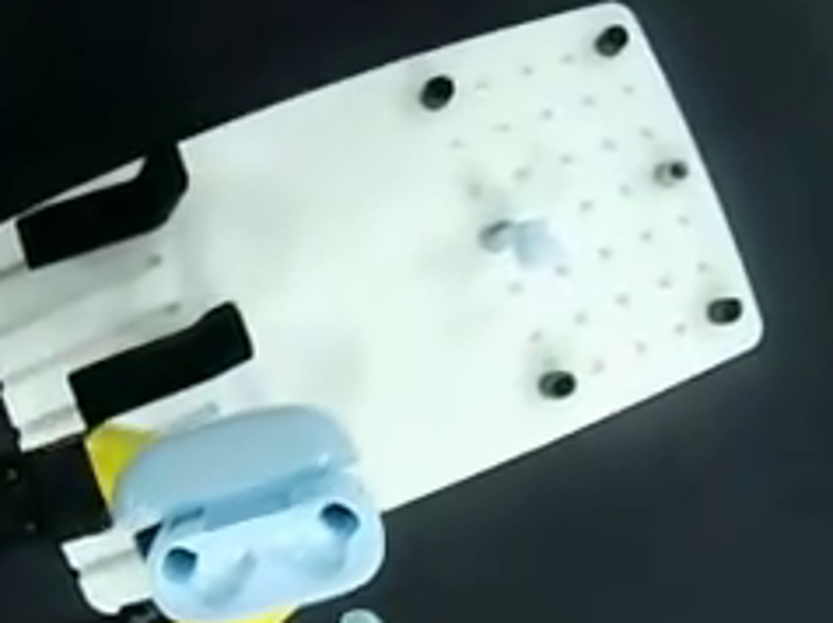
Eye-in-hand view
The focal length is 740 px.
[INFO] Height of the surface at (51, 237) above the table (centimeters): 2.8
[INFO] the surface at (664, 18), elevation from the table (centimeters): 0.0
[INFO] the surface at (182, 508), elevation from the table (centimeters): 14.1
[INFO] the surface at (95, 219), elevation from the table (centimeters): 2.6
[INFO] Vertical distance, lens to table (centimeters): 27.8
